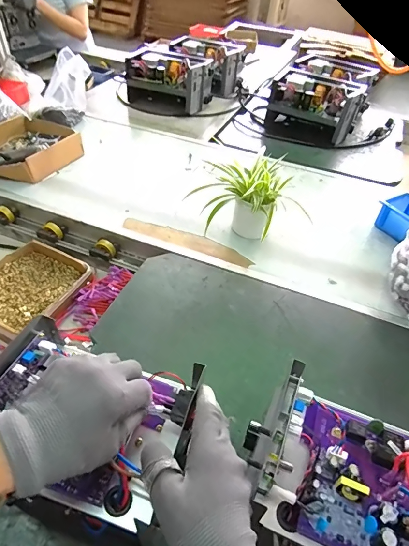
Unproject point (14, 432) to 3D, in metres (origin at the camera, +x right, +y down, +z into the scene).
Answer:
(-0.141, 0.118, 0.265)

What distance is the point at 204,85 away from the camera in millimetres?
1316

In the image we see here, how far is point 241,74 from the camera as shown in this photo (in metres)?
1.622

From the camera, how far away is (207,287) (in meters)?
0.724

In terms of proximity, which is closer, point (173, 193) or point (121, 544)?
point (121, 544)

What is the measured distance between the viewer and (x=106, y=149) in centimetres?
113.1

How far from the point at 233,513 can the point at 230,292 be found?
472mm

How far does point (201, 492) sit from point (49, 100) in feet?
4.344

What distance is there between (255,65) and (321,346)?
5.359 feet

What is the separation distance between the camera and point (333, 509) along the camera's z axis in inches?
13.21

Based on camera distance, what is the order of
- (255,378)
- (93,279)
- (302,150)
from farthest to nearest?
(302,150) → (93,279) → (255,378)

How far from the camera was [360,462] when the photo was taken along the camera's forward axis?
36.8cm

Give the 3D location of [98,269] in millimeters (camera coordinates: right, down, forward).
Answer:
(-249, -9, 839)

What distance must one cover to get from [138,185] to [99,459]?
0.873 meters

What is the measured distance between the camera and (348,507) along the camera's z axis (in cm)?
33.7

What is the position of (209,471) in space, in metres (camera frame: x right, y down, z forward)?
(0.004, 0.155, 0.280)

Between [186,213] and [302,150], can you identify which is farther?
[302,150]

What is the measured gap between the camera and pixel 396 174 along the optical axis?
1.107 meters

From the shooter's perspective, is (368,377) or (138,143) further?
(138,143)

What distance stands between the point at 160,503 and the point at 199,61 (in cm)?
137.4

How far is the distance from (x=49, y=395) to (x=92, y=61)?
188.8 centimetres

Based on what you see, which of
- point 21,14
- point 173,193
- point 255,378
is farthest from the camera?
point 21,14

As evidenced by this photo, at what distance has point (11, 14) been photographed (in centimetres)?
162.0
